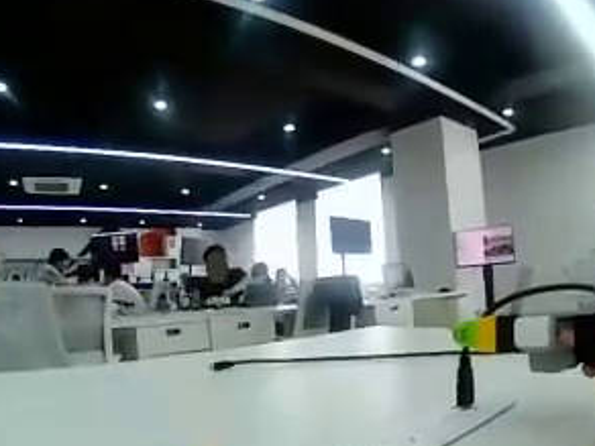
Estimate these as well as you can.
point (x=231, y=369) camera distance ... 61 centimetres.
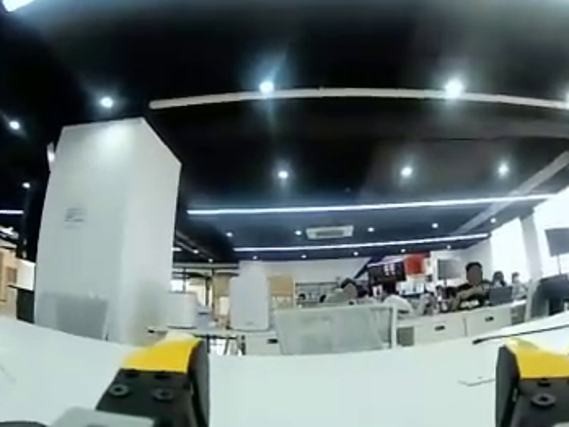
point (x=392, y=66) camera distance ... 272 centimetres.
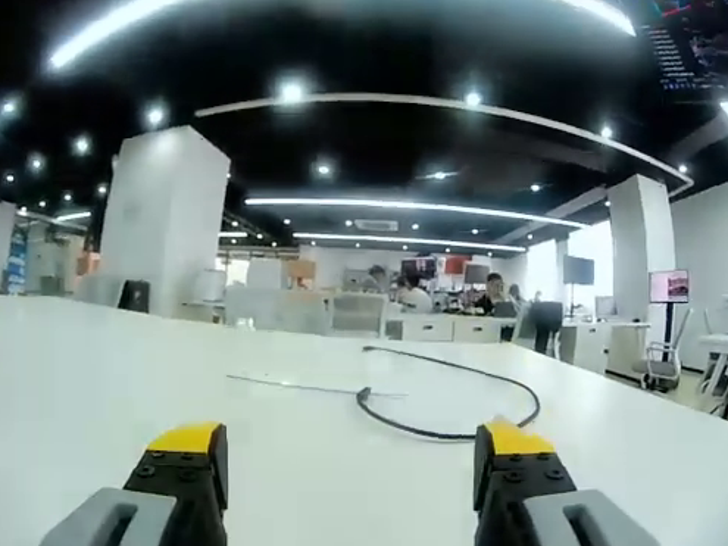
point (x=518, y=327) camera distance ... 218 centimetres.
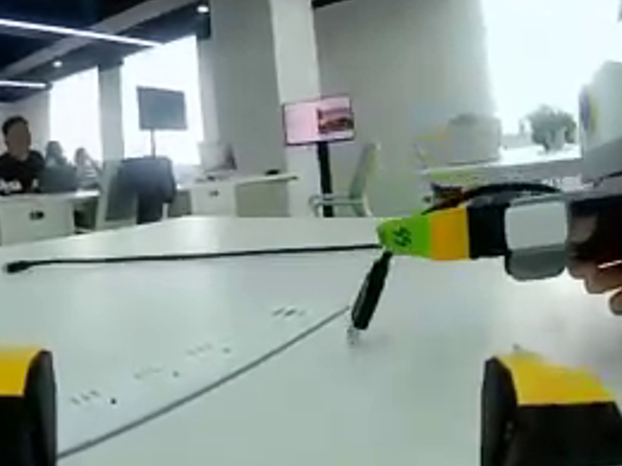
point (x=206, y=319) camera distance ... 37 centimetres.
